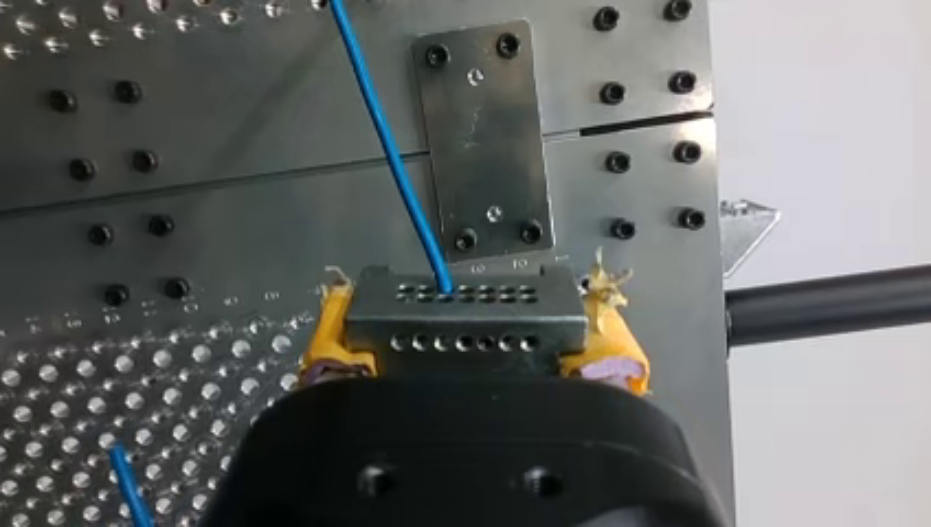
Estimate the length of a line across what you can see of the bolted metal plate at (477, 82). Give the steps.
Physical size ≈ 5.0 cm
Edge pixels: (431, 149), (541, 133)
Size in the image = √((541 − 431)² + (149 − 133)²) = 111 px
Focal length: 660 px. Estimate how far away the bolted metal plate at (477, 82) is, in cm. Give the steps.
Depth = focal length × physical size ÷ size in the image = 660 × 5.0 ÷ 111 = 29.7 cm
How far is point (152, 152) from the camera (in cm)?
30.4
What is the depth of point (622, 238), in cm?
30.4
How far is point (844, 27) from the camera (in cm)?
32.3
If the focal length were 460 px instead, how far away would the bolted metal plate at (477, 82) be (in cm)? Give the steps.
Depth = focal length × physical size ÷ size in the image = 460 × 5.0 ÷ 111 = 20.7 cm
